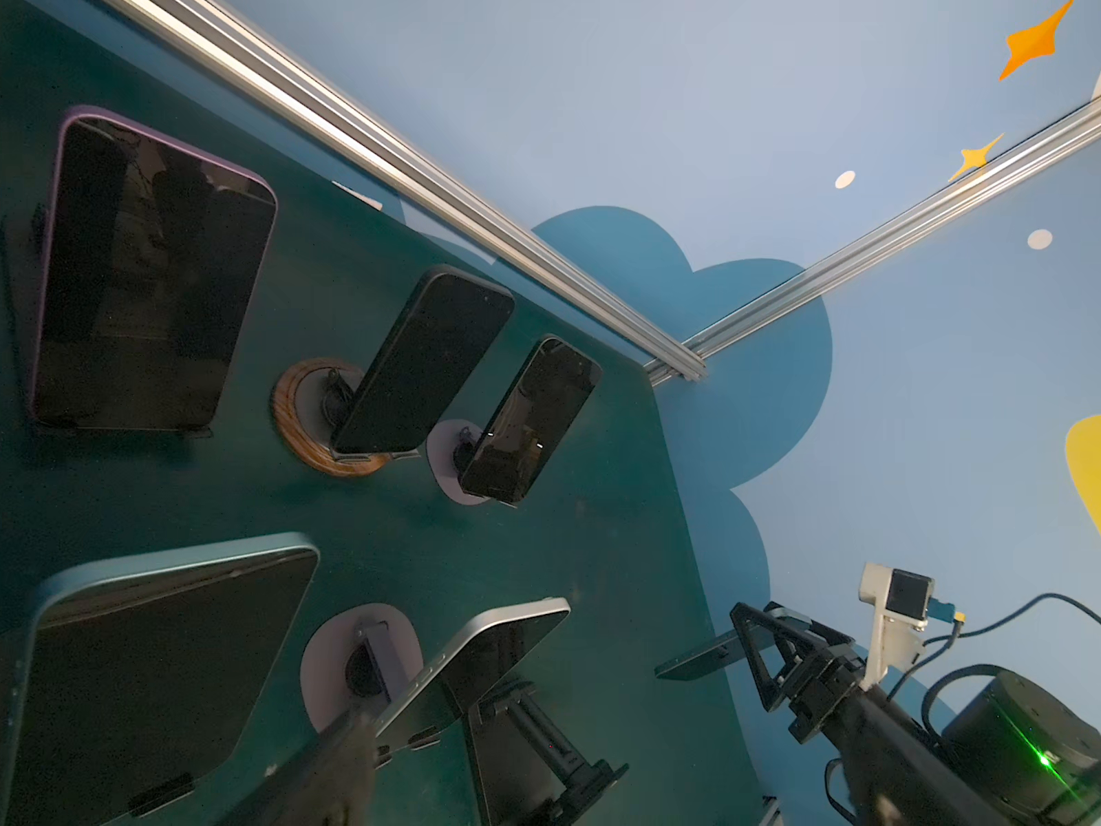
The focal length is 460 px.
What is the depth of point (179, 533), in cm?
26.7
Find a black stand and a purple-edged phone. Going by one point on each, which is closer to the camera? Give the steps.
Black stand: pixel (519, 749), depth ≈ 39.2 cm
Purple-edged phone: pixel (162, 219), depth ≈ 20.0 cm
Depths: 20.0 < 39.2
Closer: purple-edged phone
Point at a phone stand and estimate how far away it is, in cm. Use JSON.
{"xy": [318, 385], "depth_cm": 34.9}
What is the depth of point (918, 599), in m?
0.337
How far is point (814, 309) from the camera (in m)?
0.790
